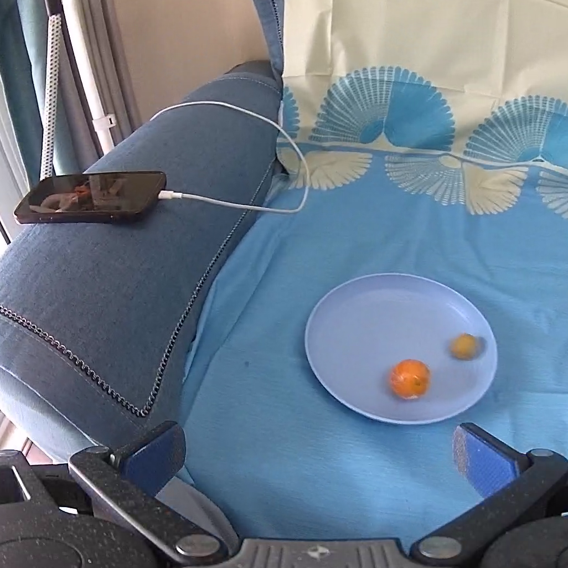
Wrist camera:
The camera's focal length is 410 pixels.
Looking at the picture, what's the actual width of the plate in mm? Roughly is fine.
199 millimeters.
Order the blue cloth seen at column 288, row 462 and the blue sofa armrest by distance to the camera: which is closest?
The blue sofa armrest.
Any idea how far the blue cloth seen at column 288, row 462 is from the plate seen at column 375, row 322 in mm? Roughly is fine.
182 millimeters.
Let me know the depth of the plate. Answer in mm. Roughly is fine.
450 millimeters.
